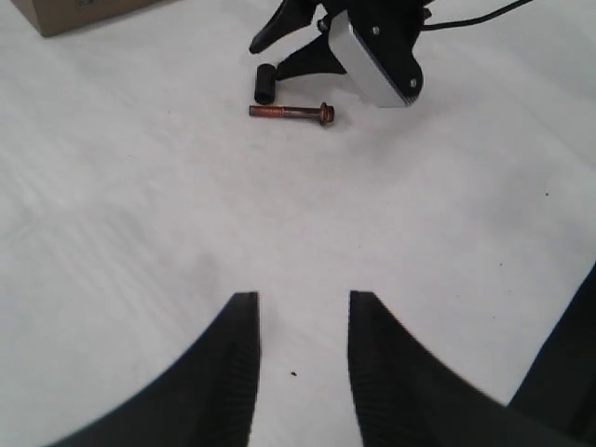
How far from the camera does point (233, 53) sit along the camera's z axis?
16.33 inches

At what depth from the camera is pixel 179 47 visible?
403 mm

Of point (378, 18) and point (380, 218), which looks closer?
point (378, 18)

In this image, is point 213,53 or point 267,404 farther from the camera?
point 213,53

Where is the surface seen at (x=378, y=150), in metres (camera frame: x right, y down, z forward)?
(0.069, -0.046, 0.400)

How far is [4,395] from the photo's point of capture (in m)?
0.26

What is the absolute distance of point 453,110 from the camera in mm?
445

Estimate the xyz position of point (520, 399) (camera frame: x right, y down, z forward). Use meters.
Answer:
(0.153, 0.136, 0.322)

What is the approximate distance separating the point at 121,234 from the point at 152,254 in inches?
0.99

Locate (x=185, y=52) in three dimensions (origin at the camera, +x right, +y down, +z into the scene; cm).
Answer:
(-9.8, -13.1, 40.2)

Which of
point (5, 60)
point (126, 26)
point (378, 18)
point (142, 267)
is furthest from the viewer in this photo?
point (126, 26)

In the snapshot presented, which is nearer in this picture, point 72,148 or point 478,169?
point 72,148

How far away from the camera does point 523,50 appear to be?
0.52 metres

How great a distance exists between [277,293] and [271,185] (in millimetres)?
86

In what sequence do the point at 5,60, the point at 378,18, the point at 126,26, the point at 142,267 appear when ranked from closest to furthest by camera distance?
the point at 378,18 → the point at 142,267 → the point at 5,60 → the point at 126,26

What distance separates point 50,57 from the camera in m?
0.37

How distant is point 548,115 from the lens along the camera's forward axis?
1.553ft

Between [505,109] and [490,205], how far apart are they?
12.2 centimetres

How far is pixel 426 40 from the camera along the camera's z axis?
1.591 ft

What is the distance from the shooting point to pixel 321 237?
34.6 centimetres

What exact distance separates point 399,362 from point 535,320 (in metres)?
0.32

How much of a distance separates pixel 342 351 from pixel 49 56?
1.042ft

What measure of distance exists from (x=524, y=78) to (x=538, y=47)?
6.3 centimetres
